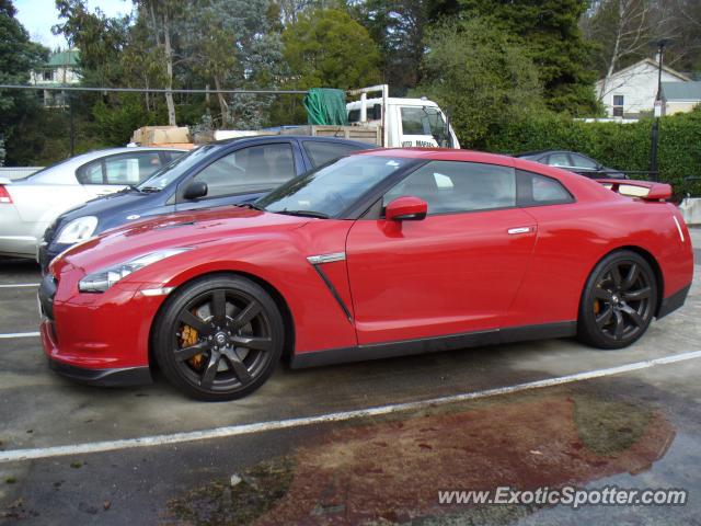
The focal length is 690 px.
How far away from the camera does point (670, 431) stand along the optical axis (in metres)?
3.65

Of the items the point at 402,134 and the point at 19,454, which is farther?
the point at 402,134

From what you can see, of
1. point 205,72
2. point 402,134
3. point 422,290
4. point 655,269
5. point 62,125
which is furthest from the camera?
point 205,72

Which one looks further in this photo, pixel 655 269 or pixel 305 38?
pixel 305 38

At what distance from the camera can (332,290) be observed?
4109 mm

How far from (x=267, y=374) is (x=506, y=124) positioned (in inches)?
857

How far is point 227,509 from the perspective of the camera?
283cm

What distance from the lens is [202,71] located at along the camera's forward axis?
32125 millimetres

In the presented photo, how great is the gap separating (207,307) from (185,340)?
220 millimetres

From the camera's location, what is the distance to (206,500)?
2.90 metres

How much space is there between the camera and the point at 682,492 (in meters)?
3.00

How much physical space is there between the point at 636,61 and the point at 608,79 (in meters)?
11.0

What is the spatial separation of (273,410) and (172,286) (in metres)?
0.89

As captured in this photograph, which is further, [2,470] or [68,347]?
[68,347]

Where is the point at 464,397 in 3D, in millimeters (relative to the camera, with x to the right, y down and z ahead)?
(684, 801, 4137)

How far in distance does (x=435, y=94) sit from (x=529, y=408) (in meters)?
21.1

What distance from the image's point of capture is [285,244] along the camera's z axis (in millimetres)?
4074

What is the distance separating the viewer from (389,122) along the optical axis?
15125mm

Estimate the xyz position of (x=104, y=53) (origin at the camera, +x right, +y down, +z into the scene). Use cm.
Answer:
(-1110, -947, 3128)

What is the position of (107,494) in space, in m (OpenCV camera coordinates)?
(-1.03, 0.98, 2.93)

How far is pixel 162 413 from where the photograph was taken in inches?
151

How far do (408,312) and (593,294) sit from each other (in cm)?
148

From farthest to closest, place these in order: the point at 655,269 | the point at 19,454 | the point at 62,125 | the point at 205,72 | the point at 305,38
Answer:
the point at 305,38 > the point at 205,72 > the point at 62,125 > the point at 655,269 > the point at 19,454
